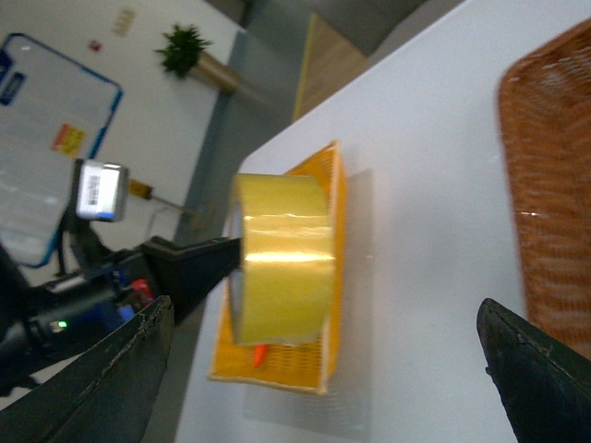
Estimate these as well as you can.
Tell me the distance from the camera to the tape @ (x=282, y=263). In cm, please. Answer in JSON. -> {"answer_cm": 19.9}
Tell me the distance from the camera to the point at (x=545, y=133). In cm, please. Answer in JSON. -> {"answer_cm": 37.1}
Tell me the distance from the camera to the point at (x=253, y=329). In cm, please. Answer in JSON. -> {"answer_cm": 20.9}
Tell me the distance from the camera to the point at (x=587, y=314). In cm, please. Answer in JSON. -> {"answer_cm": 29.4}
